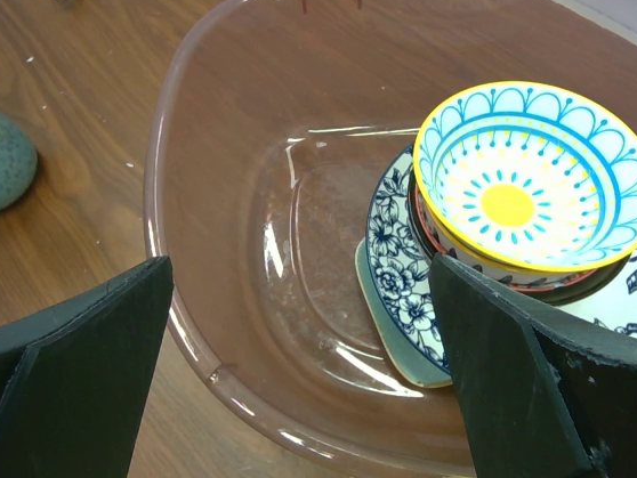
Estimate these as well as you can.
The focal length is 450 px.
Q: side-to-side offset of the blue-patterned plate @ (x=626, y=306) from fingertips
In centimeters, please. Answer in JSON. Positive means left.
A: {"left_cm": -21.3}
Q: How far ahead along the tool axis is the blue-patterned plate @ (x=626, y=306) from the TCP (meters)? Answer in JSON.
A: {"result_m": 0.057}
